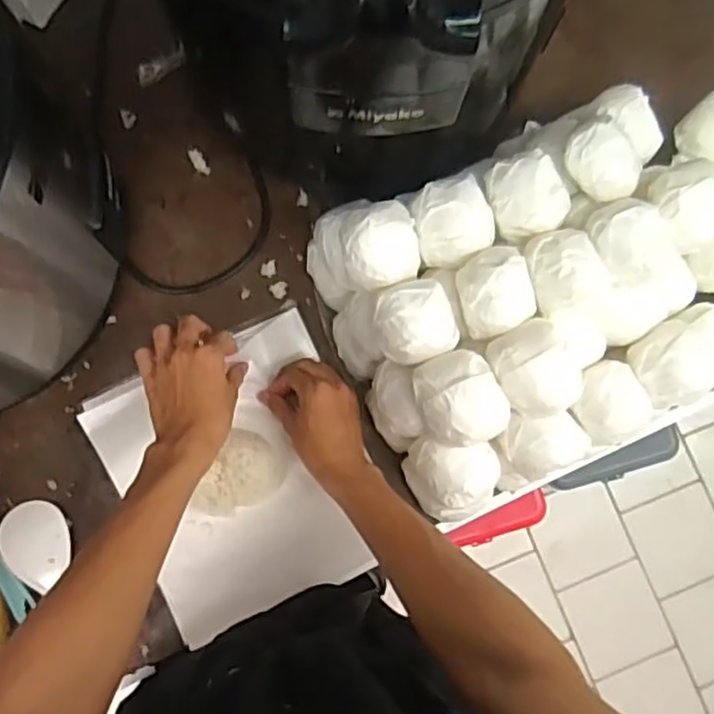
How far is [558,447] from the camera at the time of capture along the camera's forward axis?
654mm

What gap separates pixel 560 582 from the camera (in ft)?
4.973

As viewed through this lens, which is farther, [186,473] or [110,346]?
[110,346]

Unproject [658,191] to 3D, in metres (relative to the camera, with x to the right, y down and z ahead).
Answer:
(0.279, -0.152, 0.650)

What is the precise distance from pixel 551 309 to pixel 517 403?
9.6cm

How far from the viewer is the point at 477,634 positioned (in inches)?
18.35

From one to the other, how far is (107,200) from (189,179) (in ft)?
0.502

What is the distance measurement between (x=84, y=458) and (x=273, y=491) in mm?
202

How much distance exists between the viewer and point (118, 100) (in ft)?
2.593

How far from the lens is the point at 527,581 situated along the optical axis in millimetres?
1527

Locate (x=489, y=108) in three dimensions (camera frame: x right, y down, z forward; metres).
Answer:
(0.130, -0.243, 0.694)

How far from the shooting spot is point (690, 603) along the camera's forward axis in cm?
154.4

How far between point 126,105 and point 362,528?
544 mm

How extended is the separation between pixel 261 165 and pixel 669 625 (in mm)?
1385

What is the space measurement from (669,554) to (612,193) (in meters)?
1.170

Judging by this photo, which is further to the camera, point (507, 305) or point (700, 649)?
point (700, 649)

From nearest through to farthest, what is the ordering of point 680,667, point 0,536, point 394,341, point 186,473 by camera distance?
point 186,473, point 394,341, point 0,536, point 680,667

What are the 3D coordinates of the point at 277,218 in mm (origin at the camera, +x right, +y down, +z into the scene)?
(-89, -153, 774)

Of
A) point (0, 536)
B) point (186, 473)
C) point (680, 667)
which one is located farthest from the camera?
point (680, 667)

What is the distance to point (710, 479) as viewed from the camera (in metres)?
1.580

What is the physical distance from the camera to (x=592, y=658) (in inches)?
59.36

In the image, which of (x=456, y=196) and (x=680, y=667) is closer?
(x=456, y=196)

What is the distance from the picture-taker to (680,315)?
0.721 m
